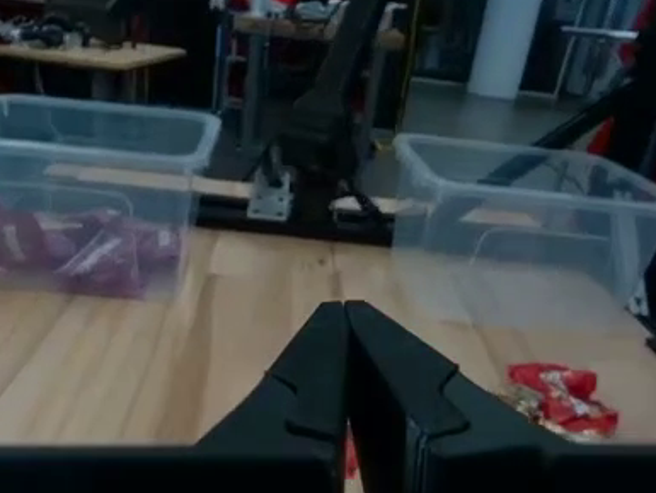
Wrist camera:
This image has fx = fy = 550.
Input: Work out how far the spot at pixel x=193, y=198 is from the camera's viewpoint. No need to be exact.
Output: 52cm.
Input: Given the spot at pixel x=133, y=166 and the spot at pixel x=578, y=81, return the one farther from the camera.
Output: The spot at pixel x=578, y=81.
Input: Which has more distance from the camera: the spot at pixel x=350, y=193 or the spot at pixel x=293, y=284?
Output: The spot at pixel x=350, y=193.
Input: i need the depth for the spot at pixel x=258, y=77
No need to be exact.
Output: 296cm.
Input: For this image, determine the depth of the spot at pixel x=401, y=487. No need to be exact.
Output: 7cm.
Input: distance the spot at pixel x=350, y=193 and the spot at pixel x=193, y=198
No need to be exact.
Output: 25cm.
